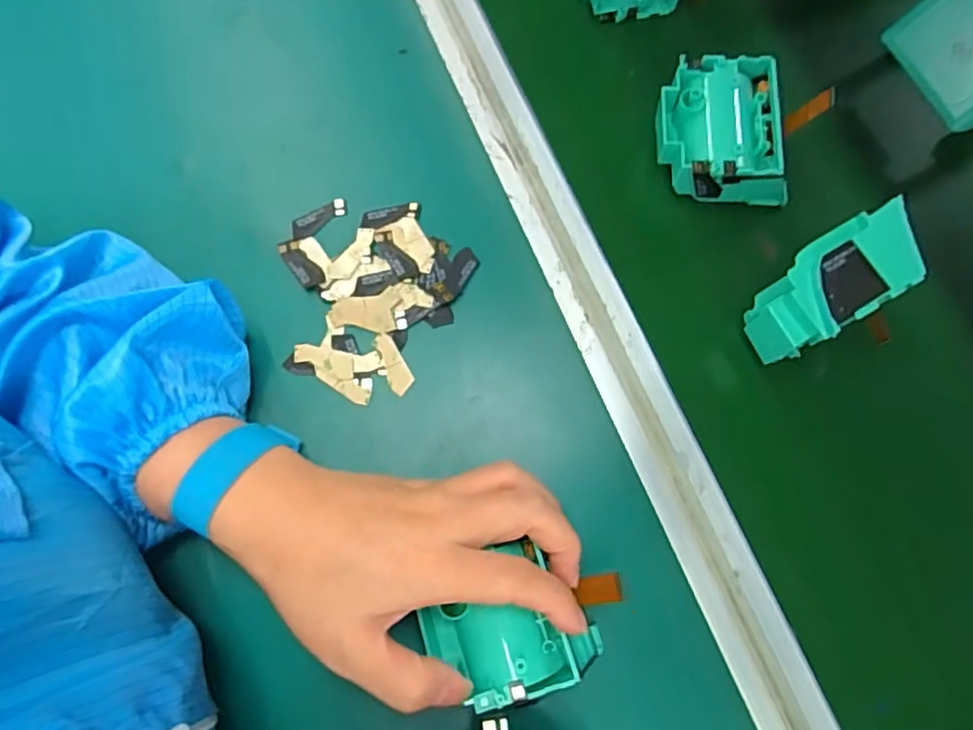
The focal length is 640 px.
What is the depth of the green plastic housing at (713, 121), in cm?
37.0
